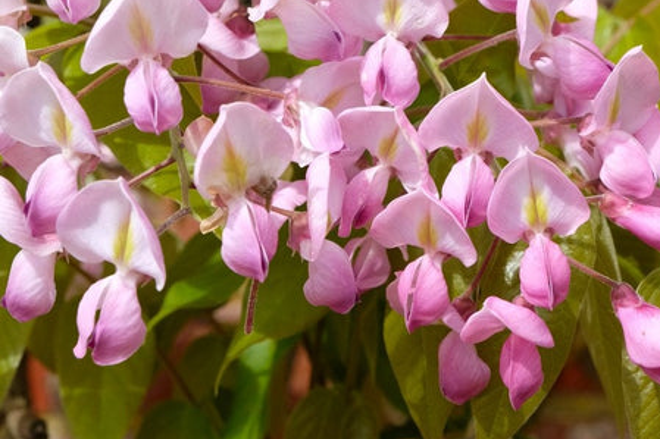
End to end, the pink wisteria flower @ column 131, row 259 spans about 0.029 m.
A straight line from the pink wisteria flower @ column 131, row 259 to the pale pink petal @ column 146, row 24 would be 0.037 m long.
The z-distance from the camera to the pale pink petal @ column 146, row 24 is 0.307 m.
